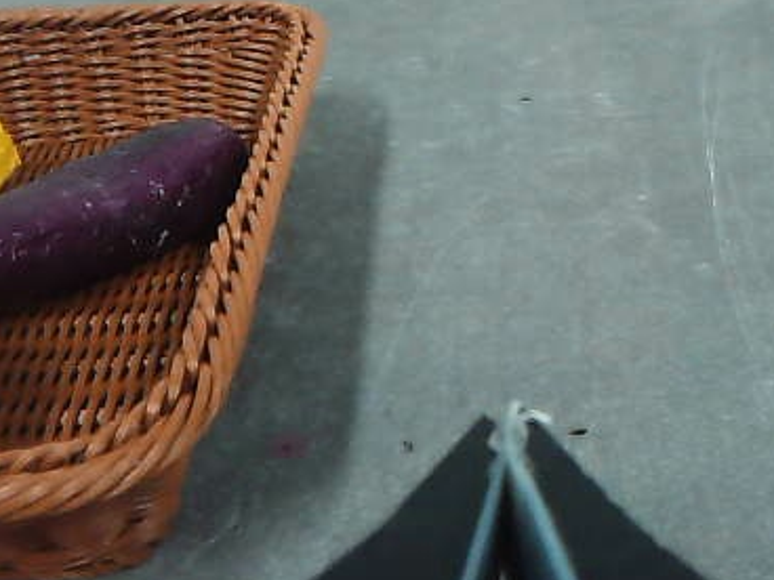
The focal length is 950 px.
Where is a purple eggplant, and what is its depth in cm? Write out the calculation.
Position in the image: (106, 213)
Edges: (30, 182), (72, 288)
Size in pixels = √((72 - 30)² + (288 - 182)²) = 114 px
True size ≈ 3.8 cm
Distance = focal length · true size / size in pixels = 950 · 3.8 / 114 = 31.7 cm
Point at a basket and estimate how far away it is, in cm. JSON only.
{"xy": [102, 381], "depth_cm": 30.4}
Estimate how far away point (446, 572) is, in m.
0.09
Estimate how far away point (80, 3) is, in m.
0.62
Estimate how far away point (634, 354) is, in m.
0.33
